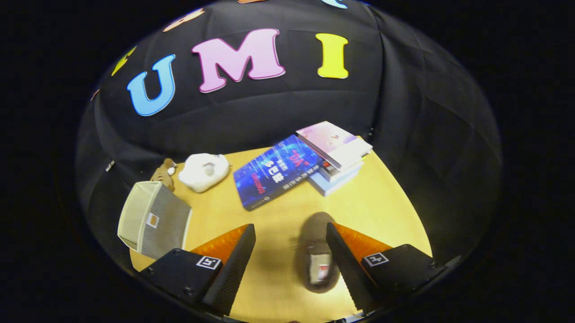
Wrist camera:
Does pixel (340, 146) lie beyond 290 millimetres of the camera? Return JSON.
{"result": true}
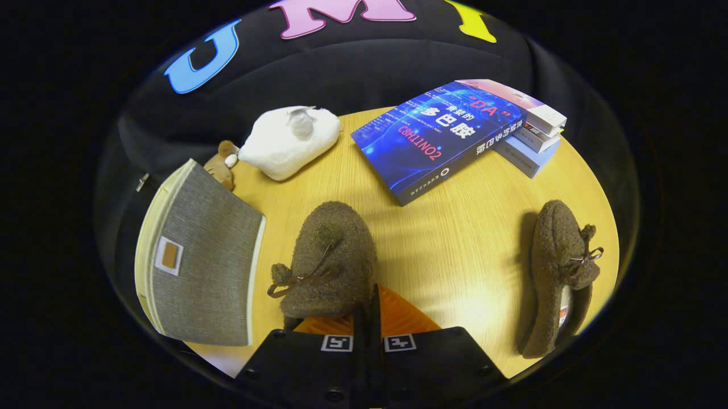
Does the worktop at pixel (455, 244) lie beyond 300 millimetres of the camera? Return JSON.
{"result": false}
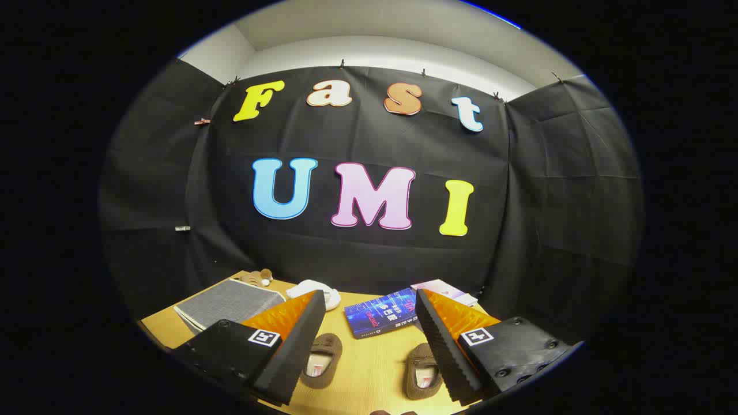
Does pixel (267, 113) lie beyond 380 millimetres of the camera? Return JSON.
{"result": true}
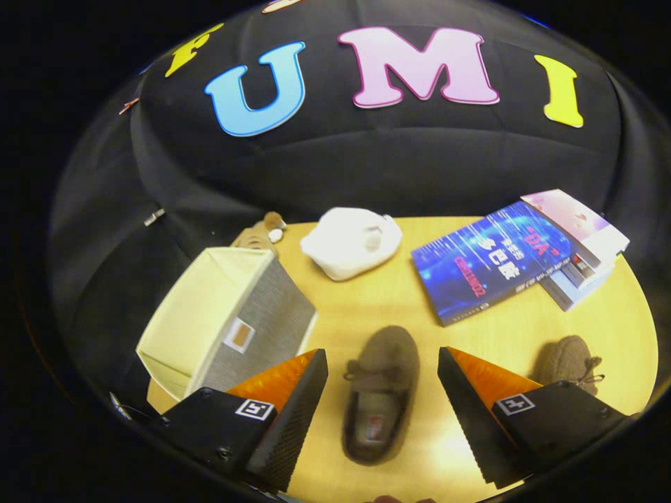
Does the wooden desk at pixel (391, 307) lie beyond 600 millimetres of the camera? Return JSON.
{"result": false}
